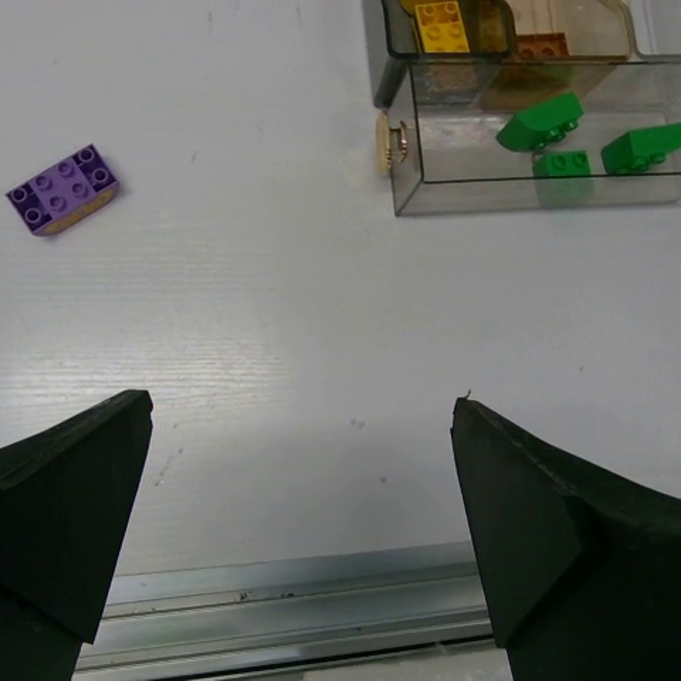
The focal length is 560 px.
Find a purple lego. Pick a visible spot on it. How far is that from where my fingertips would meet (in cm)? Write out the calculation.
Where the fingertips would meet: at (297, 408), depth ~ 14.9 cm
Purple lego: at (80, 185), depth ~ 34.9 cm
Ahead = object depth - fingertip depth = 34.9 - 14.9 = 20.0 cm
Right of the fingertips ~ -14.5 cm
Down from the fingertips ~ -11.8 cm
Straight-line distance = sqrt(ahead**2 + right**2 + down**2) = sqrt(20.0**2 + (-14.5)**2 + (-11.8)**2) = 27.4 cm
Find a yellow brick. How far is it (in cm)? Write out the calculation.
Pixel: (441, 31)
Edge pixels: (419, 32), (463, 24)
Apparent span = sqrt((463 - 419)**2 + (32 - 24)**2) = 45 px
Actual span ~ 3.2 cm
Depth = focal length * actual span / apparent span = 560 * 3.2 / 45 = 39.8 cm
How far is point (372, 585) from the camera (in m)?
0.36
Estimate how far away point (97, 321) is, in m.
0.36
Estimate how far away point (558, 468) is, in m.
0.09
